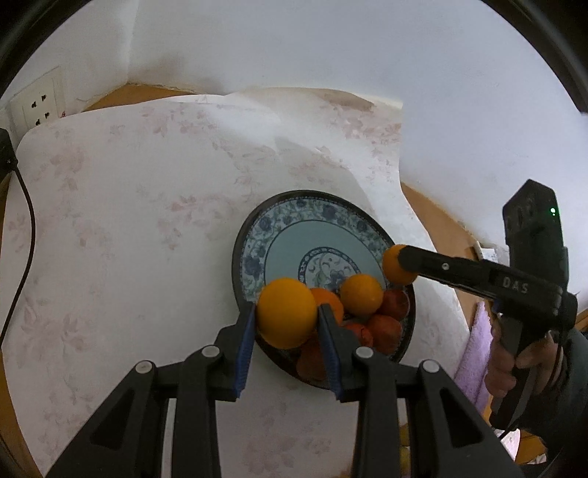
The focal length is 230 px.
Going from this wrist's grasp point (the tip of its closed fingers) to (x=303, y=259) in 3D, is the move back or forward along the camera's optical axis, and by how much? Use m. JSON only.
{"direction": "forward", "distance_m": 0.058}

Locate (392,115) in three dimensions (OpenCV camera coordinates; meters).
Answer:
(0.158, -0.197, 0.259)

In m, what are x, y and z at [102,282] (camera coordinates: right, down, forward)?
(-0.128, 0.022, 0.120)

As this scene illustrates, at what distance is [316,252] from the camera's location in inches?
7.78

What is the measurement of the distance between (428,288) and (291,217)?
0.201 meters

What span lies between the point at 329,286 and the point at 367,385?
4.94 inches

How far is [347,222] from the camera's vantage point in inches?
8.91

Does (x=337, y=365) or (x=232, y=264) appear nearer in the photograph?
(x=337, y=365)

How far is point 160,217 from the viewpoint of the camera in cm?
16.2

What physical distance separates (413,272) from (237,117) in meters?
0.270

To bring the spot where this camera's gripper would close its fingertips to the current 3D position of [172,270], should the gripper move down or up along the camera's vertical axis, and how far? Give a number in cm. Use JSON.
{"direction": "up", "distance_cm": 2.1}

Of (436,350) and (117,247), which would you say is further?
(436,350)

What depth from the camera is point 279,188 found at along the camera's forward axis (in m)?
0.229

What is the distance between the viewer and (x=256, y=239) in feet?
0.565

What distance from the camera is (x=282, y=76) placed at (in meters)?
0.251

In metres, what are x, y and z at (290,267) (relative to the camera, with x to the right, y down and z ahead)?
(0.005, 0.013, 0.181)

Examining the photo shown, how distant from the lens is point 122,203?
0.151 metres

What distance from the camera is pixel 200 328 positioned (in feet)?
0.445

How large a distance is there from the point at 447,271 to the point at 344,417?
0.134 m

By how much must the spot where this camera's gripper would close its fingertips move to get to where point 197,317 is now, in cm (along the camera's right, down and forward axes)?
(-5.8, 1.0, 0.8)

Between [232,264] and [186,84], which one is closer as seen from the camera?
[232,264]

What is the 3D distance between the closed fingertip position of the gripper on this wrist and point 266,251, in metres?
0.059

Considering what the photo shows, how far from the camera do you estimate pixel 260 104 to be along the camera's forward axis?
0.284m

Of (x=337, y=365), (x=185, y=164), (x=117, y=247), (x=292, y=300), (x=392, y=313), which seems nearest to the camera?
(x=337, y=365)

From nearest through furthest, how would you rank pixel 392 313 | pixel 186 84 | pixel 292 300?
pixel 292 300 < pixel 392 313 < pixel 186 84

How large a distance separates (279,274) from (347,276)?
0.219ft

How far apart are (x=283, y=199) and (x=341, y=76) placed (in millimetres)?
215
